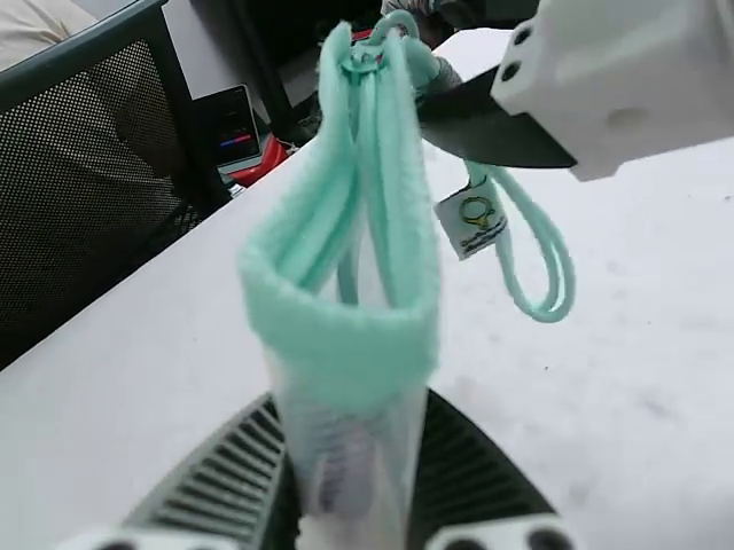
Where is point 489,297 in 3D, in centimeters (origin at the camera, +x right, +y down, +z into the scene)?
(7.5, 1.1, 32.2)

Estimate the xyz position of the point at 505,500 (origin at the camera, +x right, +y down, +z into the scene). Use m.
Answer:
(0.022, 0.036, 0.085)

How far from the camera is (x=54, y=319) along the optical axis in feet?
2.189

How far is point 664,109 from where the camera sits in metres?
0.113

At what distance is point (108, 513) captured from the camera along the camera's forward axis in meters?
0.309

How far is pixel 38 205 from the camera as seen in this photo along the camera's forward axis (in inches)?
23.18

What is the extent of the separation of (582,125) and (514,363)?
0.183 meters

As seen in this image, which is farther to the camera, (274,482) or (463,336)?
(463,336)

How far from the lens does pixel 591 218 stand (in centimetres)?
33.7

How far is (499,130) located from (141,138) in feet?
2.054

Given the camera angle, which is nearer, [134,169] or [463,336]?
[463,336]

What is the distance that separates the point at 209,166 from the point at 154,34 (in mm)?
186

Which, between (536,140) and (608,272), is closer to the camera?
(536,140)

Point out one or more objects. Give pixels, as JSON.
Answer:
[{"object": "mint pouch", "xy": [345, 298]}]

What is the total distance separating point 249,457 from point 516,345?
0.221 m

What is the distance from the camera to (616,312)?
28.1 cm

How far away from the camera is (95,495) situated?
323 mm

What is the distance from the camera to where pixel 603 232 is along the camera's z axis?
1.066 ft
